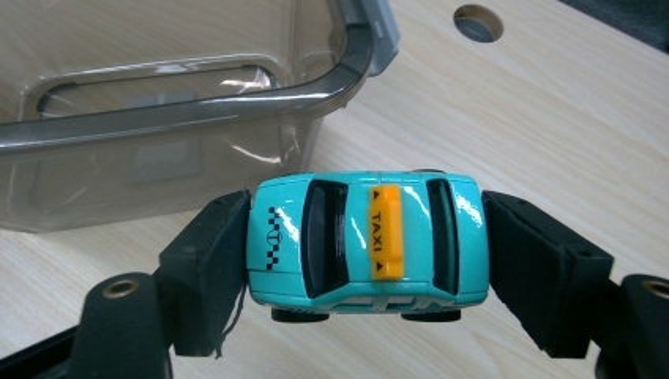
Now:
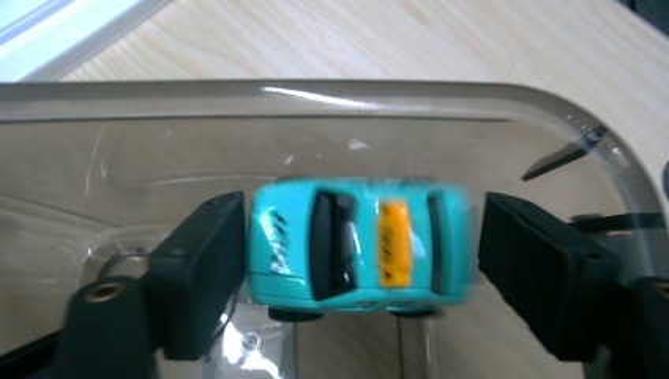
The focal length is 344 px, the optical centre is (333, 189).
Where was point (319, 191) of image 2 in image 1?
moved
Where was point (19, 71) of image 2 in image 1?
out of view
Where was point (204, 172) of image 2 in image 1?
[123, 38]
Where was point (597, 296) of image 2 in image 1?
on the gripper
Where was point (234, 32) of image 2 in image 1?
out of view
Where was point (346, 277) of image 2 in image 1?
moved
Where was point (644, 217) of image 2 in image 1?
out of view
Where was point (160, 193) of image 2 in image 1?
[88, 53]
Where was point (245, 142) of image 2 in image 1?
[153, 19]
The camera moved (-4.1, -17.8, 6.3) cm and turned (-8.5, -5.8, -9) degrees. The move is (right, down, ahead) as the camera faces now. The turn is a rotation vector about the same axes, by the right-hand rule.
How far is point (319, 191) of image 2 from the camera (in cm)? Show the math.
Match in image 1: it moved, so can't triangulate
Estimated depth: about 8.3 cm
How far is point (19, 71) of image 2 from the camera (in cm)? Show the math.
Match in image 1: out of view, so can't triangulate
Estimated depth: about 20.8 cm
